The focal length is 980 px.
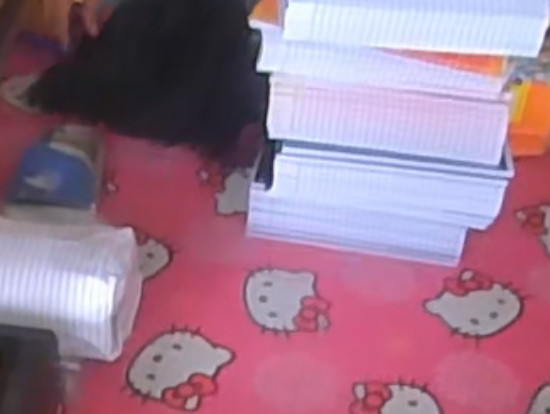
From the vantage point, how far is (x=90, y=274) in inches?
28.57

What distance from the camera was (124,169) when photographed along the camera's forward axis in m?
1.00

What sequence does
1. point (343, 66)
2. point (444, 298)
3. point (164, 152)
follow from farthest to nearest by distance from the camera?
point (164, 152) > point (444, 298) > point (343, 66)

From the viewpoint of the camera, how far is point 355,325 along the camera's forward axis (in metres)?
0.85

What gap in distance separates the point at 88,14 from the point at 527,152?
20.65 inches

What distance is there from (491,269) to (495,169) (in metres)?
0.11

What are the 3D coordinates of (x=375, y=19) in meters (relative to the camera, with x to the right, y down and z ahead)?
(0.077, -0.143, 0.761)

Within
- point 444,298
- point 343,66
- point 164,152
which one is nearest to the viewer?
point 343,66

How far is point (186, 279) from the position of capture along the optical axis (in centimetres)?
88.0

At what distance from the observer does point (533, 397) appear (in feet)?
2.63

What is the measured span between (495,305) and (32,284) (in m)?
0.42

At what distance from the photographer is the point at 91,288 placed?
723 mm

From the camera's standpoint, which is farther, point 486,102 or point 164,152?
point 164,152

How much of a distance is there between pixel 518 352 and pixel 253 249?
258 mm

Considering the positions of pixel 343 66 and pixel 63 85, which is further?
pixel 63 85

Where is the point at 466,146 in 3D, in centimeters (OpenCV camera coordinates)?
(16.5, -5.2, 85.3)

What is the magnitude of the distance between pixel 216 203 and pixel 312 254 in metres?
0.12

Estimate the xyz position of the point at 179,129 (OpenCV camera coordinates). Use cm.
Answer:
(-10.1, -8.2, 103.5)

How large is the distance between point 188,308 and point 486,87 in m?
0.31

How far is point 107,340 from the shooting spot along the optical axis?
73.6 centimetres

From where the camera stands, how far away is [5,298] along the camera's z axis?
0.72 meters

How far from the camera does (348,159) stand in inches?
34.14

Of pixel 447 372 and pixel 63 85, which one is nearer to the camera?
pixel 447 372
